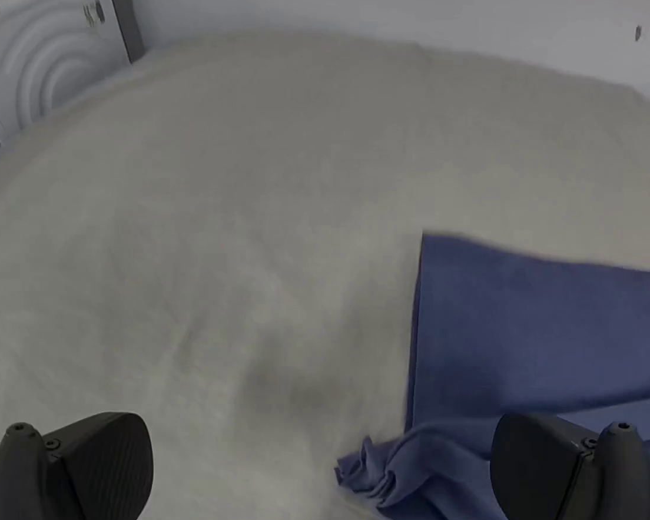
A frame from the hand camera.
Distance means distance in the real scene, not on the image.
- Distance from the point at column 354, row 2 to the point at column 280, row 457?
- About 0.988 m.
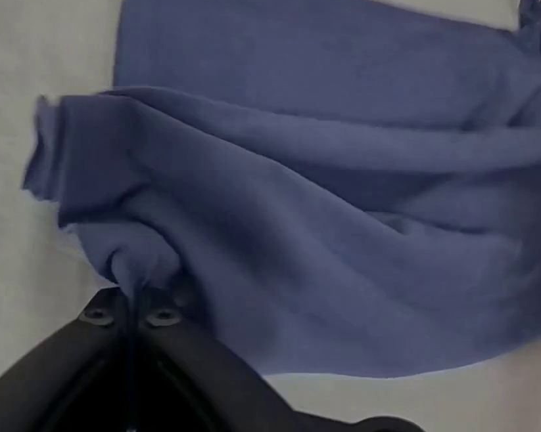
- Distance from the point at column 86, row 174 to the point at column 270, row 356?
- About 0.115 m.
